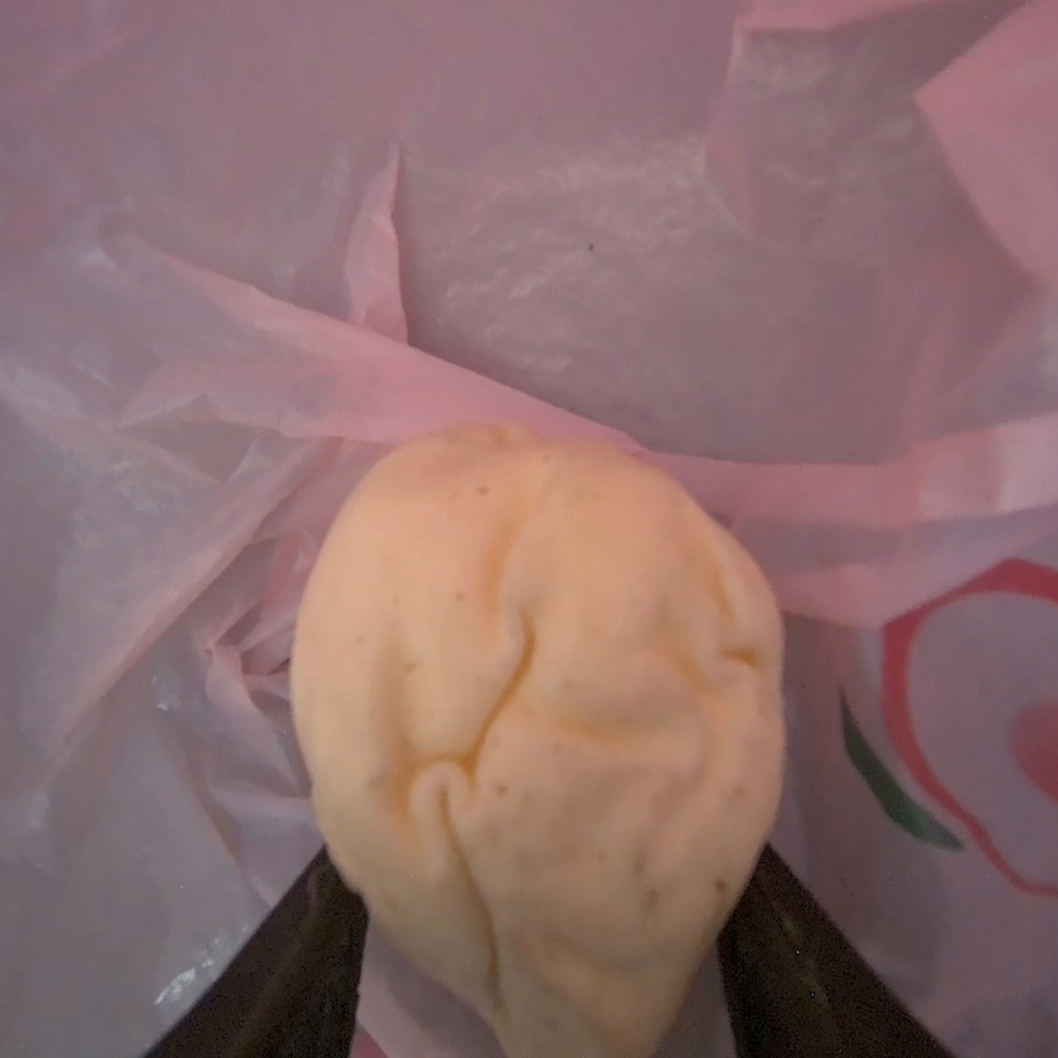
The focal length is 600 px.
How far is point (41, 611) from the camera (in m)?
0.16
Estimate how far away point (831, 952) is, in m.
0.07
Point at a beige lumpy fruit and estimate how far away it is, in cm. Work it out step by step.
Pixel: (537, 648)
Endpoints: (301, 742), (783, 742)
Size in pixels = 783 - 301 = 482 px
Real size: about 6.4 cm
Distance from the camera = focal length * real size / size in pixels = 600 * 6.4 / 482 = 8.0 cm
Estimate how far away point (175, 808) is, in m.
0.13
